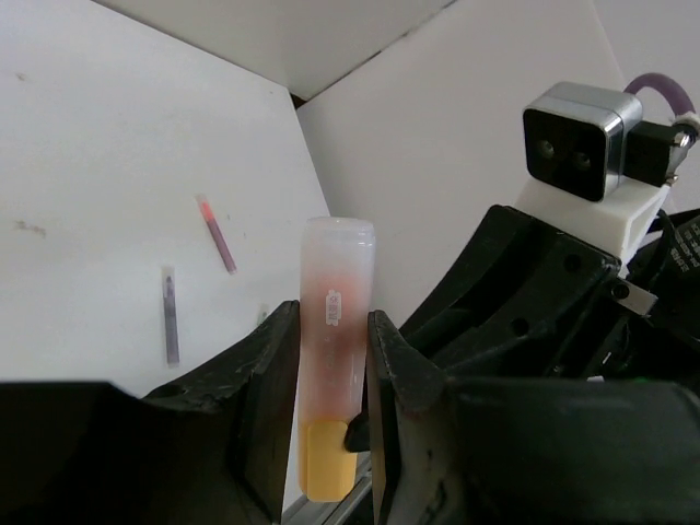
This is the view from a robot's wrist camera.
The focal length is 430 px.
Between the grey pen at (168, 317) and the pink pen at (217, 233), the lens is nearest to the grey pen.
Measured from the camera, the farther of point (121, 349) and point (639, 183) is point (121, 349).
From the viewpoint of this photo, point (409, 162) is 840 mm away.
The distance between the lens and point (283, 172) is 786 mm.
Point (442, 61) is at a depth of 789 mm.
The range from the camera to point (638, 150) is 167 mm.
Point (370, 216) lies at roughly 895 mm from the camera.
